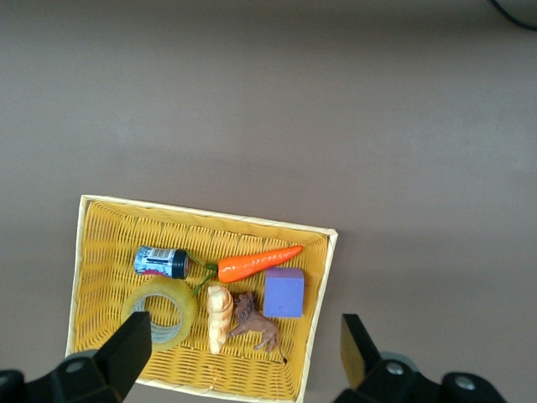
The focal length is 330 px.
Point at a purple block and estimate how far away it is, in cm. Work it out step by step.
Pixel: (284, 283)
Edges: (284, 268), (284, 316)
Span in the image = 316 − 268 = 48 px
Real span ≈ 7.4 cm
Distance = focal length × real span ÷ span in the image = 330 × 7.4 ÷ 48 = 50.9 cm
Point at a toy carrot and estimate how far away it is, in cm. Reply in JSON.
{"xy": [232, 269], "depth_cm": 51.8}
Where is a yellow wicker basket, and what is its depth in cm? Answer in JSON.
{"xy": [114, 226], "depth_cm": 54.5}
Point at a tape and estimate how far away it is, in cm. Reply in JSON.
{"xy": [166, 337], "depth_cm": 52.9}
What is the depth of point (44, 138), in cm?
54.8
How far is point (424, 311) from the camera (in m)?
0.558
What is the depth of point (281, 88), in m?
0.533
